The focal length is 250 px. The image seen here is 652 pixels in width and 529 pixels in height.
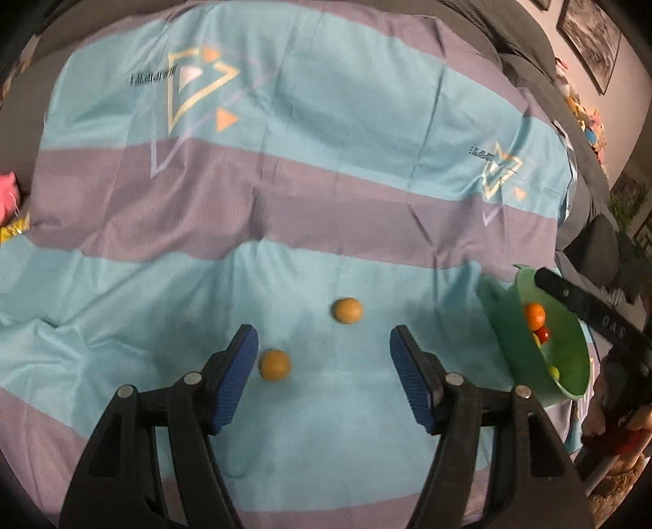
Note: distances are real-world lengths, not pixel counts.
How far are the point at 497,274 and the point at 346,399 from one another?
1.121 ft

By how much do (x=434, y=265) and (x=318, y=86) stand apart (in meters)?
0.28

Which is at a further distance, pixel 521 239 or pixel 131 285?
pixel 521 239

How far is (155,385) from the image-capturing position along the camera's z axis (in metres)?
0.15

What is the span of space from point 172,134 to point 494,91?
0.54m

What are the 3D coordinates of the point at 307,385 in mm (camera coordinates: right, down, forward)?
(-16, 99, 192)

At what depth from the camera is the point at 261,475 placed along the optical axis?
4.84 inches

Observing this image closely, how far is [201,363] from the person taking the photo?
172 millimetres

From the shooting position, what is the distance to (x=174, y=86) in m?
0.21

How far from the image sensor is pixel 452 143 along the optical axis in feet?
1.14

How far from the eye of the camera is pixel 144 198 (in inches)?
9.00

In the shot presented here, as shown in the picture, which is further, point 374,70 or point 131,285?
point 374,70

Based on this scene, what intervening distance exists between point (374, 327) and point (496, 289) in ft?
0.77

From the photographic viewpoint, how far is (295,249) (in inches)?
9.87

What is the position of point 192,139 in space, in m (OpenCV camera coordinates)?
(-0.161, -0.152, 0.241)

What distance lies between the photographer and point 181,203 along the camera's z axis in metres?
0.26
